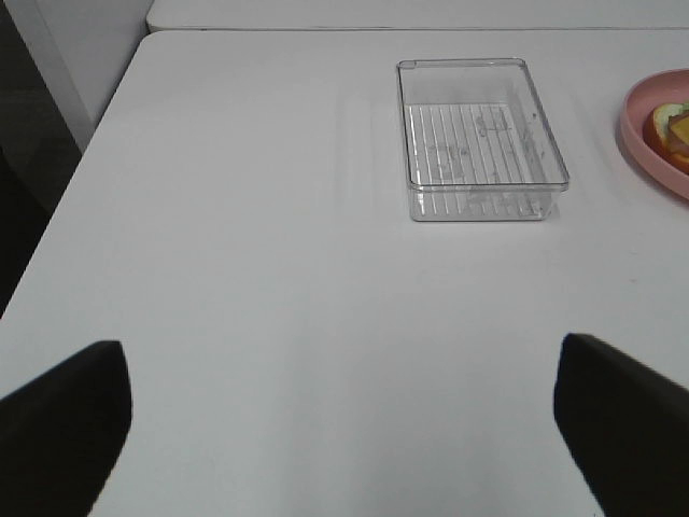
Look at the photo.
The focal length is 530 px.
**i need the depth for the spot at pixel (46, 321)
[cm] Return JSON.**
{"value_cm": 41.3}

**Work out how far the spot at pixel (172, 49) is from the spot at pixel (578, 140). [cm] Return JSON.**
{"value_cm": 48.7}

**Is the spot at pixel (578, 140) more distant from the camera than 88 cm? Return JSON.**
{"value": false}

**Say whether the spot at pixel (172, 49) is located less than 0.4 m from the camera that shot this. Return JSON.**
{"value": false}

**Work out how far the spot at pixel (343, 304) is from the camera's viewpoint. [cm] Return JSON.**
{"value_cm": 42.0}

